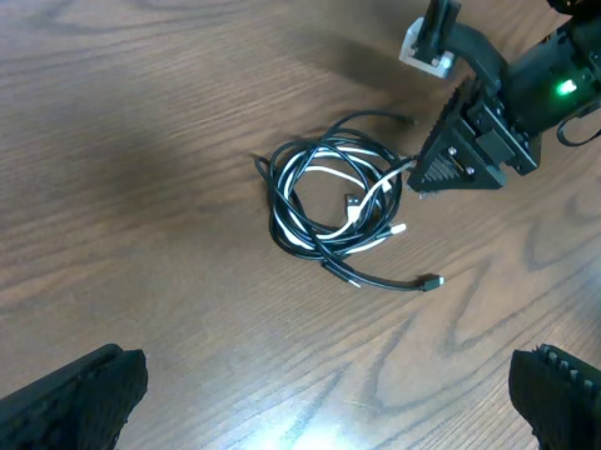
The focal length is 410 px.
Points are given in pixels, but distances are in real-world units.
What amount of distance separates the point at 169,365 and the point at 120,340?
0.144ft

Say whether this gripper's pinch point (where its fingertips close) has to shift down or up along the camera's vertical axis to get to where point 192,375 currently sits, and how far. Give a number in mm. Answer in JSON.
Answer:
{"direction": "down", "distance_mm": 90}

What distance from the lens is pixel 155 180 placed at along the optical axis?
1.259ft

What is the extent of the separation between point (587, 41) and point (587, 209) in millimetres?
309

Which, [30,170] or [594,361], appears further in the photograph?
[594,361]

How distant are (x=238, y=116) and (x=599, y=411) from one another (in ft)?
1.310

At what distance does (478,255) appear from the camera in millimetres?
424

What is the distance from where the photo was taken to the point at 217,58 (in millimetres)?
437

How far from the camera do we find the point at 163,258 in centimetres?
36.4

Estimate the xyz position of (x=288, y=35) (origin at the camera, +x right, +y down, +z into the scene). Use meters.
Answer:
(-0.013, -0.216, 0.464)

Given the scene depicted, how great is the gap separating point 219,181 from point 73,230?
0.426ft

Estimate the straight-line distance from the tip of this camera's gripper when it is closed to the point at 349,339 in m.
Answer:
0.289

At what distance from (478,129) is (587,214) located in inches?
11.83

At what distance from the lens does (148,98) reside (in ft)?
1.339

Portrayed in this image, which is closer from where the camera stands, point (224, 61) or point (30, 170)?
point (30, 170)

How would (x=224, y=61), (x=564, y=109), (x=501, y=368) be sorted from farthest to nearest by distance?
1. (x=224, y=61)
2. (x=501, y=368)
3. (x=564, y=109)

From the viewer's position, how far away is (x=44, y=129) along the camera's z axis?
37.9 centimetres

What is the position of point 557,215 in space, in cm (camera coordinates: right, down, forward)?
(30.6, -1.1, 46.0)

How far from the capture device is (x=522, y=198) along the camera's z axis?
458mm

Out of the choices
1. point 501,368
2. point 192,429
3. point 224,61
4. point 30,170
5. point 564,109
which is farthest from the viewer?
point 224,61

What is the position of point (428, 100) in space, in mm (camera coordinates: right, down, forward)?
(153, -149, 475)

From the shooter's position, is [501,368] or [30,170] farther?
[501,368]

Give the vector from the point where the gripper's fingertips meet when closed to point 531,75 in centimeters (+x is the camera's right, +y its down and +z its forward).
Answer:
(14.9, -13.4, 16.6)

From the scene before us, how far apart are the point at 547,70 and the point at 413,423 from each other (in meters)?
0.306

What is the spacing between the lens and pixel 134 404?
9.5 cm

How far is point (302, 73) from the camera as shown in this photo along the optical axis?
452 mm

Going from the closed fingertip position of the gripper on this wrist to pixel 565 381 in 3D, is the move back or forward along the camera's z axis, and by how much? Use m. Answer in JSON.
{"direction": "back", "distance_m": 0.022}
